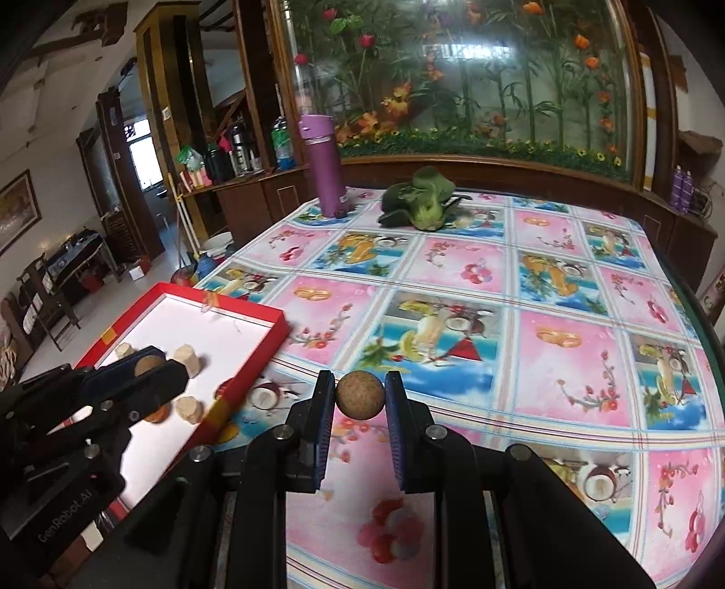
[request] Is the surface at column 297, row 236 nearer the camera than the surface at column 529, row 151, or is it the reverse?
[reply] surface at column 297, row 236
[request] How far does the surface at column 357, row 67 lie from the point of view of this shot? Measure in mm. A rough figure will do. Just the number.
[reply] 991
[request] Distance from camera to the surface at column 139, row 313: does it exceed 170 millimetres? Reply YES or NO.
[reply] YES
